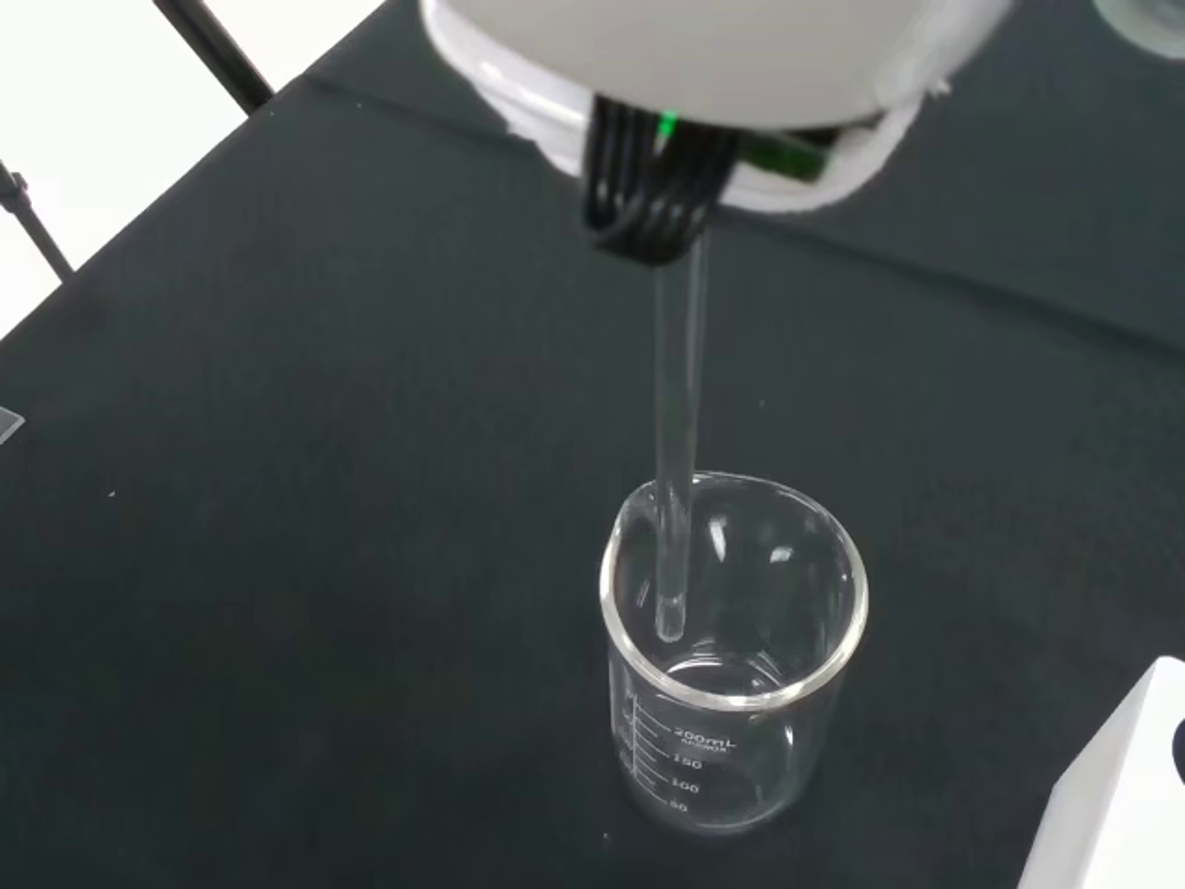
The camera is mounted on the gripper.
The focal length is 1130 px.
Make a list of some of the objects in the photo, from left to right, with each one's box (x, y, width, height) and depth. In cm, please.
black metal stand: [0, 161, 72, 121], 56.0 cm
black metal stand: [154, 0, 120, 115], 62.3 cm
clear glass beaker: [600, 474, 268, 361], 28.7 cm
white box: [1020, 657, 165, 232], 26.3 cm

